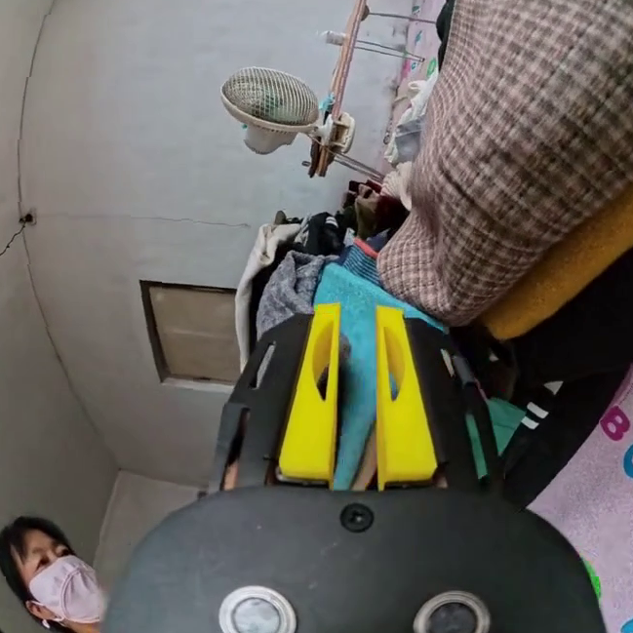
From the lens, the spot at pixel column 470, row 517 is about 0.04 m away.
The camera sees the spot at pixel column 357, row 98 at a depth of 1.46 m.
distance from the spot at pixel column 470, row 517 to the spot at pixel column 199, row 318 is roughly 2.68 m
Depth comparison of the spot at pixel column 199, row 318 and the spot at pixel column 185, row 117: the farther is the spot at pixel column 199, row 318.
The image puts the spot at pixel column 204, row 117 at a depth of 1.50 m.
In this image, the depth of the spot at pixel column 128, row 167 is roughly 1.57 m.
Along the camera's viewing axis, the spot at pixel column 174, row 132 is 1.51 m out.
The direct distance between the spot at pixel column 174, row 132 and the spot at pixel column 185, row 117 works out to 0.13 m.
